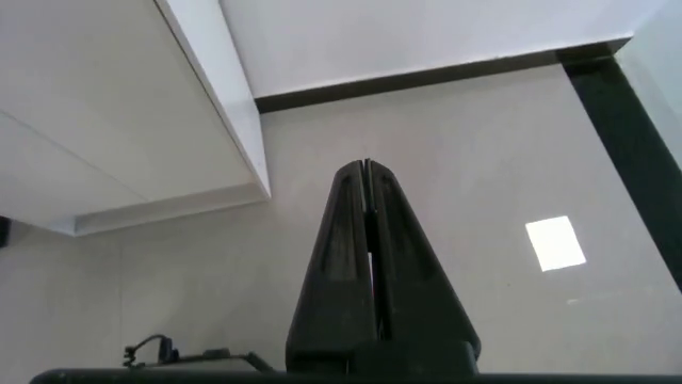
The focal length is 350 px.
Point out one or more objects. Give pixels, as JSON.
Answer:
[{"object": "dark baseboard", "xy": [426, 73]}]

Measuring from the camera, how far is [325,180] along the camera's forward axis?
39.45 inches
